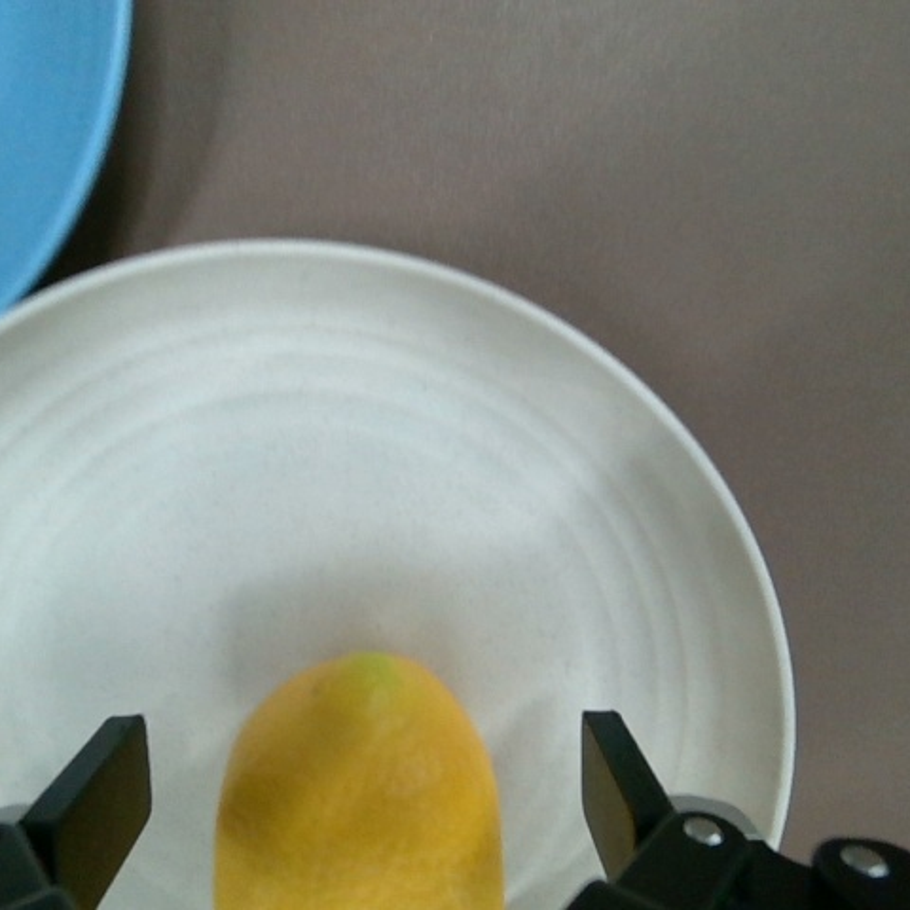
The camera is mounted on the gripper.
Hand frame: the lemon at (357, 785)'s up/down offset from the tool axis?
0.4 cm down
